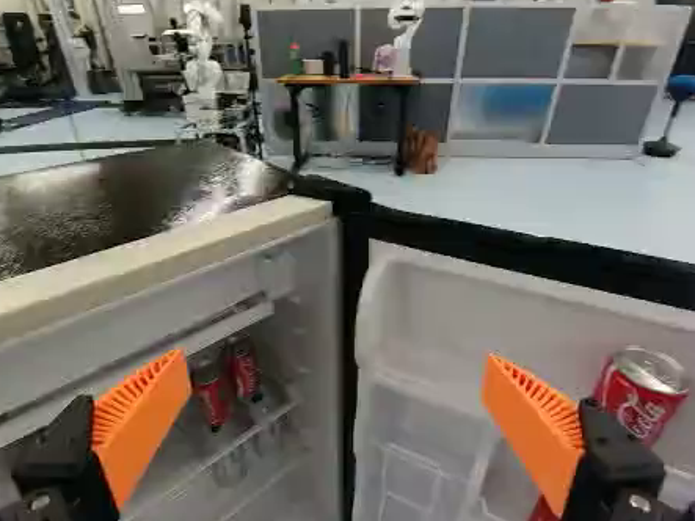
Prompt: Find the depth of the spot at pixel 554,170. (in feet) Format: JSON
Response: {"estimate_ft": 10.8}

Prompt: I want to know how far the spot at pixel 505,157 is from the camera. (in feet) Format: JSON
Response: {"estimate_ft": 12.0}

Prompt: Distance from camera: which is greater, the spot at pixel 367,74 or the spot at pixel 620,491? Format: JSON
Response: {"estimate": "spot at pixel 367,74"}

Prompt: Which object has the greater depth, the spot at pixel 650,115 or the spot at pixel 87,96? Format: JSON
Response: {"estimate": "spot at pixel 87,96"}

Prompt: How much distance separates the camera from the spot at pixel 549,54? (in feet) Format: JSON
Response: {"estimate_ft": 10.6}

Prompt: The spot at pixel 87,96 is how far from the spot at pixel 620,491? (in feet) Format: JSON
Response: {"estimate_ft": 30.1}

